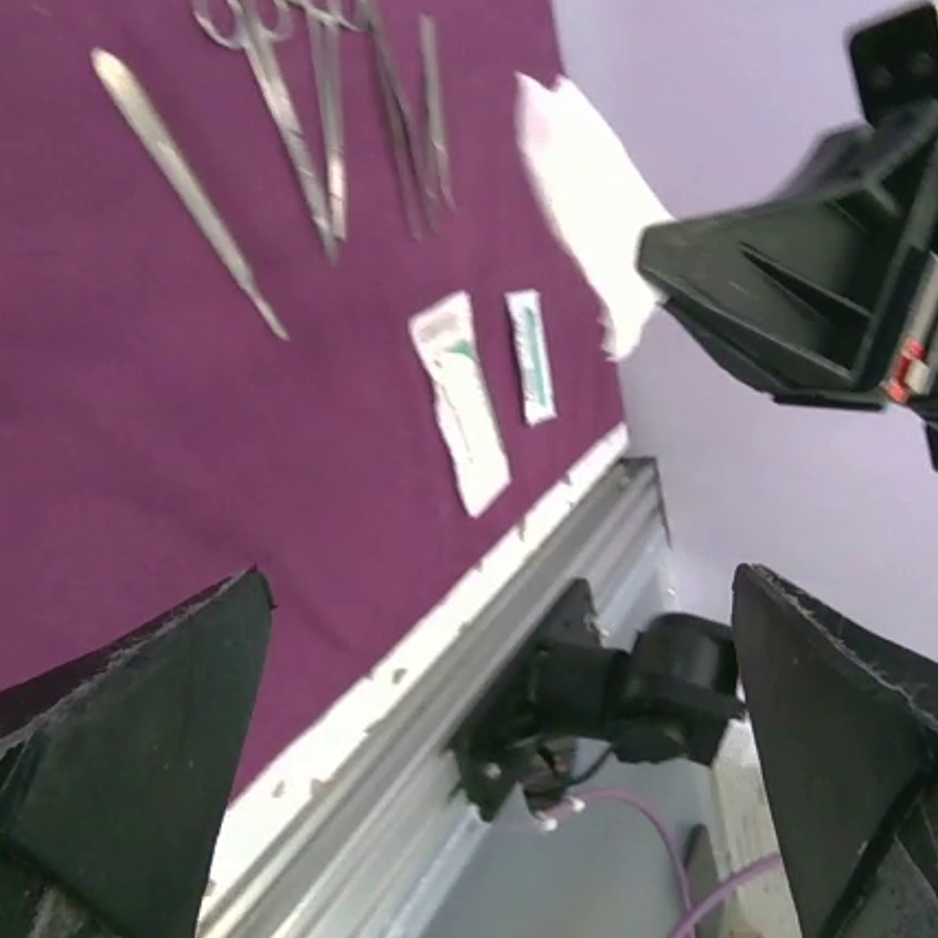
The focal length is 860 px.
am i left of the white packet at pixel <443, 329>
Write 1 for yes and 0 for no.
Answer:
0
am i left of the purple cloth at pixel <79, 435>
Write 1 for yes and 0 for no.
Answer:
0
How far in front of the end effector tip, along its axis, is the white packet at pixel <443, 329>? (Unit: inches) Reply in plain English.
Answer:
12.4 inches ahead.
